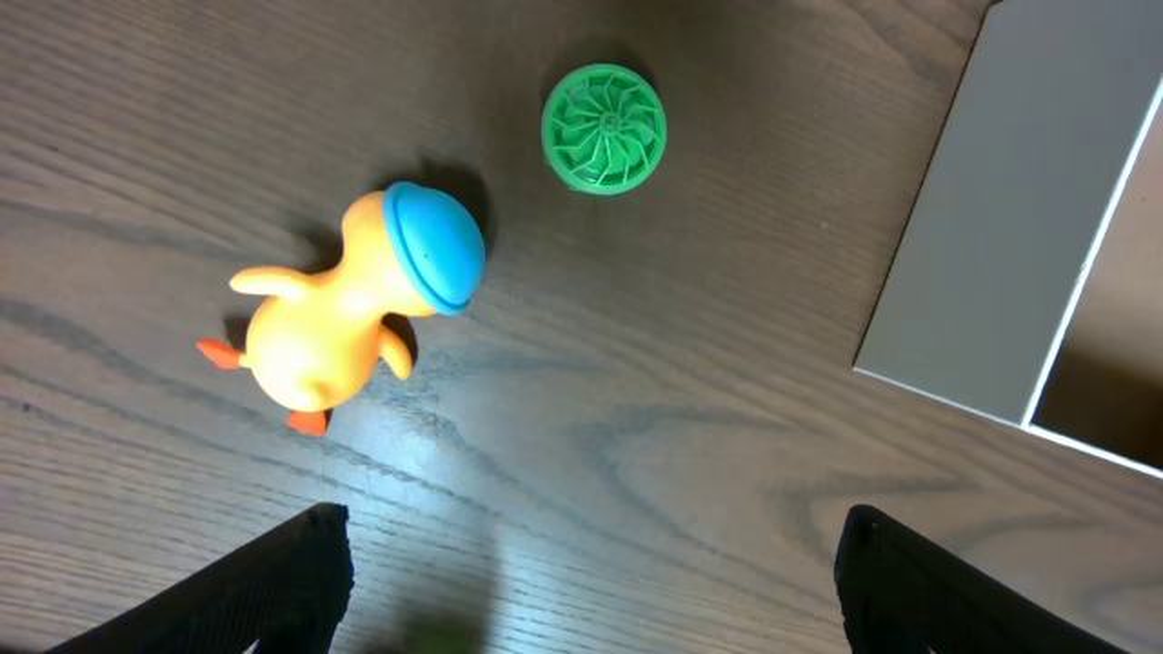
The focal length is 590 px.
> Does the little green ridged wheel measure less than 1.5 inches from side to side? (Y/N)
N
> Depth reading at the orange duck toy? Roughly is fine.
Roughly 8 inches
> how long is the thing, the blue cap
Roughly is fine.
Roughly 2 inches
